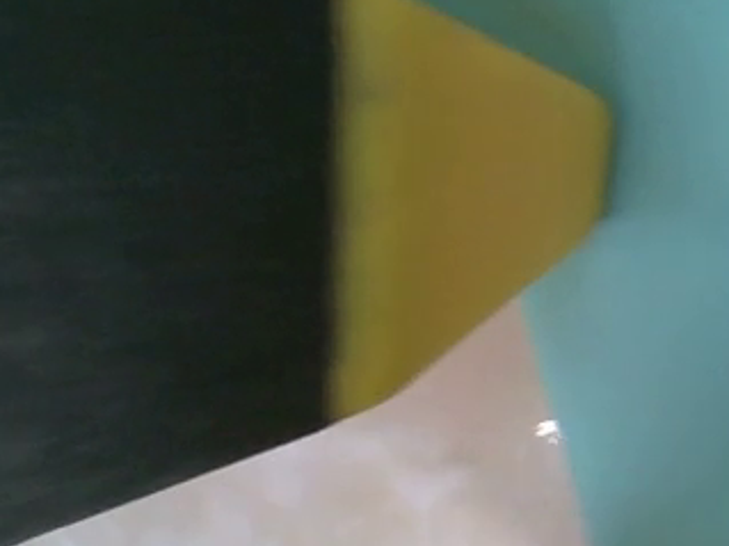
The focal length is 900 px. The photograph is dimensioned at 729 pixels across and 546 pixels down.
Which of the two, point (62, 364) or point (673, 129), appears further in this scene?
point (673, 129)

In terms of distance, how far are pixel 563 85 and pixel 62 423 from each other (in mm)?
54

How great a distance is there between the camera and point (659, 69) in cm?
9.3

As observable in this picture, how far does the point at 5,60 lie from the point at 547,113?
47 millimetres

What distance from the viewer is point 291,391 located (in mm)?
70

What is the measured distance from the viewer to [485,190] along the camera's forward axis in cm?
7.8

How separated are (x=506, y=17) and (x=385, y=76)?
0.151 feet

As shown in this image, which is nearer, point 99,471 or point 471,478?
point 99,471

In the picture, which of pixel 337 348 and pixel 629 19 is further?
pixel 629 19

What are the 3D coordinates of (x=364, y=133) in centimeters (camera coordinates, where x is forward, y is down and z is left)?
(6.6, -1.0, 0.0)

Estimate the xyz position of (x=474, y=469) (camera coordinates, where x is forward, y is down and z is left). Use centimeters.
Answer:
(11.5, 2.6, -1.4)

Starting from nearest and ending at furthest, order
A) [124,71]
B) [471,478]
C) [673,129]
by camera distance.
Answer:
[124,71] < [673,129] < [471,478]

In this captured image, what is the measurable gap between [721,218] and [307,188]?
0.047 metres

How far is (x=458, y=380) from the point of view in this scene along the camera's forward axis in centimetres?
11.6

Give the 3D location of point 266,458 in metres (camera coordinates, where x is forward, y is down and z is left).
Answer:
(0.145, 0.029, 0.015)

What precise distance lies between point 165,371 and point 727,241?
57mm

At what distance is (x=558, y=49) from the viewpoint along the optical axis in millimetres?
101

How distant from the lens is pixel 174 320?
0.065m

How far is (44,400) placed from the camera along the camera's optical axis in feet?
0.209

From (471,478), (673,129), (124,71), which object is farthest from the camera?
(471,478)

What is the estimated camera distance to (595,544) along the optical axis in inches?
4.06

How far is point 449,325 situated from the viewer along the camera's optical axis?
78 millimetres

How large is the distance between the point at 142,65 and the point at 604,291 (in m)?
0.059
